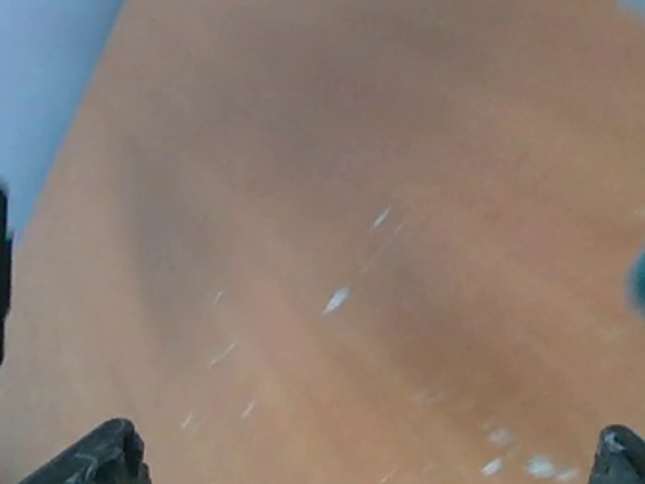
Distance from the surface at (39, 202) to the surface at (549, 285)?
A. 94.0 centimeters
B. 159.3 centimeters
C. 55.5 centimeters

C.

Would the surface at (315, 152) be farther from the viewpoint than the surface at (39, 202)?
A. Yes
B. No

B.

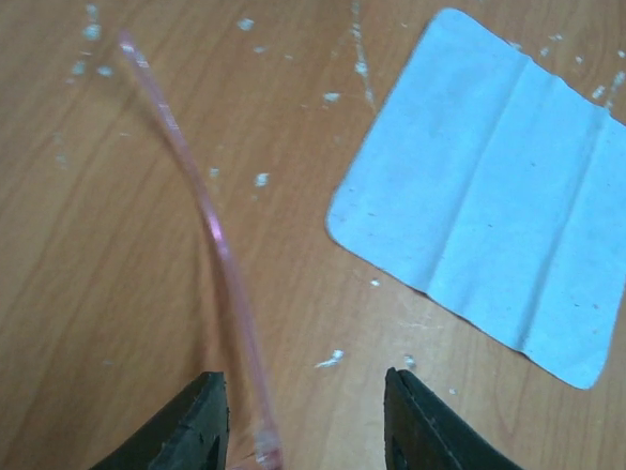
Distance from the surface at (402, 289) to the surface at (334, 122)?
A. 7.4 centimeters
B. 5.2 centimeters

A.

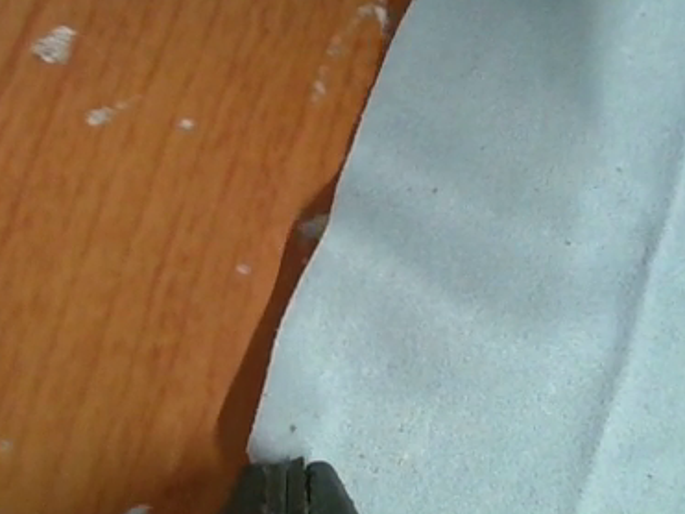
Distance from the surface at (128, 391) to the surface at (69, 381)?

0.8 centimeters.

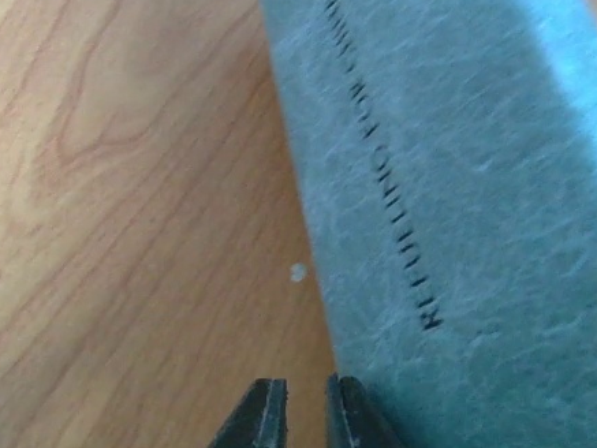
Distance from the surface at (282, 333) to the surface at (2, 433)?
A. 11.0 centimeters
B. 20.1 centimeters
C. 3.3 centimeters
D. 6.0 centimeters

D.

